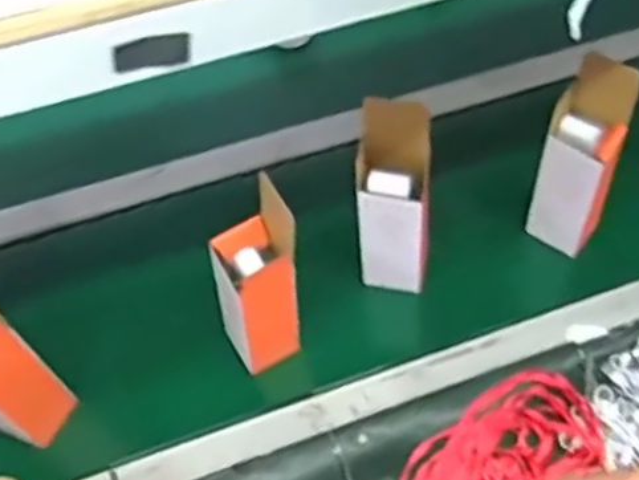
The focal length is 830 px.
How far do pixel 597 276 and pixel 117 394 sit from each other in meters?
0.704

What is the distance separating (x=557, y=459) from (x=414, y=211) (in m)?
0.278

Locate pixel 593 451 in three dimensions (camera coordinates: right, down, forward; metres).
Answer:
(0.264, 0.202, 0.787)

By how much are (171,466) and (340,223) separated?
0.305 metres

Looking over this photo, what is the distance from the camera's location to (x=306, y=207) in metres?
0.941

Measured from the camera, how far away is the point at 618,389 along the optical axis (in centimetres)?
82.9

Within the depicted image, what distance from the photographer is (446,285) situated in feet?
3.299

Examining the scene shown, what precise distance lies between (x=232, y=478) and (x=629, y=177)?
23.04 inches

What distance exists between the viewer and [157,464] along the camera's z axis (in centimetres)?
85.9

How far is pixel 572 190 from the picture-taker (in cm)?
84.2

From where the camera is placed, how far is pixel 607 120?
0.791 m

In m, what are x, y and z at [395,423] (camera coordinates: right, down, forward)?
(0.080, 0.186, 0.851)

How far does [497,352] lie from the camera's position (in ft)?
2.859

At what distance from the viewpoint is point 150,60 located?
43.4cm

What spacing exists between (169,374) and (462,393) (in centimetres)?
54.8

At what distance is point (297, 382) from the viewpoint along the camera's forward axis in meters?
0.928

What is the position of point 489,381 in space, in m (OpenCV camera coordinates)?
(0.178, 0.146, 0.857)
